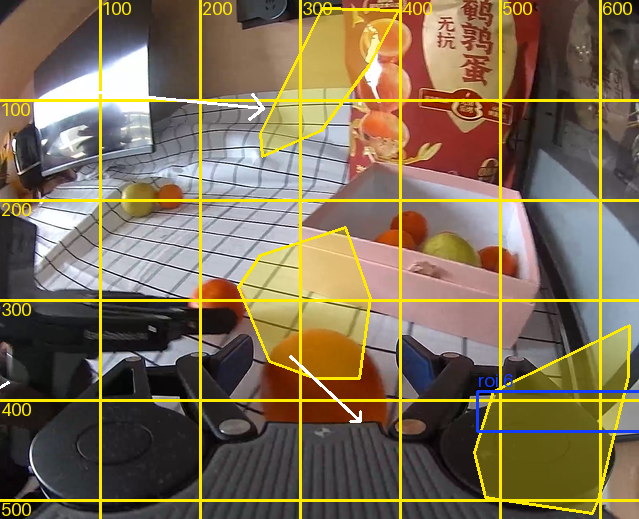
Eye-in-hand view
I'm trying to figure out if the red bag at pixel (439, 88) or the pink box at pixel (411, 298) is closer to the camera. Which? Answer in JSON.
{"estimate": "pink box"}

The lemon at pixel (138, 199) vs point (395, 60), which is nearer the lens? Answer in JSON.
{"estimate": "point (395, 60)"}

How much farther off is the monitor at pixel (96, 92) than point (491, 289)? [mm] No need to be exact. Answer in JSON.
{"estimate_mm": 256}

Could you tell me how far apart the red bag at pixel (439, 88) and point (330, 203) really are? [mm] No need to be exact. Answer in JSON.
{"estimate_mm": 208}

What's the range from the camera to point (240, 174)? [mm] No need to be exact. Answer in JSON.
{"estimate_mm": 499}

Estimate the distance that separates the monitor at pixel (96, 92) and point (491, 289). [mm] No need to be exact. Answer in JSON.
{"estimate_mm": 814}

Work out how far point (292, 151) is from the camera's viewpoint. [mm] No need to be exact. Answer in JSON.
{"estimate_mm": 485}

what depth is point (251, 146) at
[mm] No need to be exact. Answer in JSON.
{"estimate_mm": 490}

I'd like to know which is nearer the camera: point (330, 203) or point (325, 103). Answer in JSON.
{"estimate": "point (330, 203)"}

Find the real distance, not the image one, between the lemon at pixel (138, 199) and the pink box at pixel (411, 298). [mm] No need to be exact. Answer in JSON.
{"estimate_mm": 450}

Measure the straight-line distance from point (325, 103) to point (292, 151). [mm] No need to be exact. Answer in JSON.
{"estimate_mm": 105}

